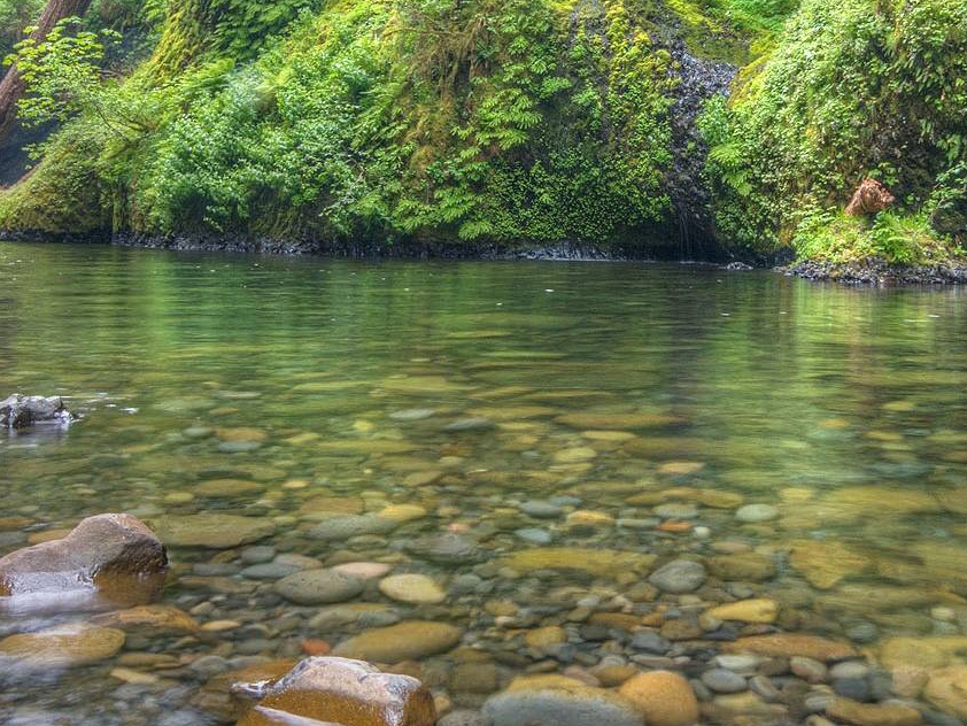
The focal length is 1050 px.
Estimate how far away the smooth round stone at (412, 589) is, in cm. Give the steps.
Endpoints: (377, 585), (446, 593)
Actual size ≈ 13.7 cm
Apparent size = sqrt((446 - 377)^2 + (593 - 585)^2) = 69 px
Distance from the camera = focal length * actual size / apparent size = 1050 * 13.7 / 69 = 208.5 cm
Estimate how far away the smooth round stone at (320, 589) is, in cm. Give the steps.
Endpoints: (274, 585), (366, 585)
Actual size ≈ 18.1 cm
Apparent size = 366 - 274 = 92 px
Distance from the camera = focal length * actual size / apparent size = 1050 * 18.1 / 92 = 206.6 cm
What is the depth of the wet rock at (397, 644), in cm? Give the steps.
Endpoints: (332, 652), (462, 632)
Actual size ≈ 22.7 cm
Apparent size = sqrt((462 - 332)^2 + (652 - 632)^2) = 132 px
Distance from the camera = focal length * actual size / apparent size = 1050 * 22.7 / 132 = 180.6 cm
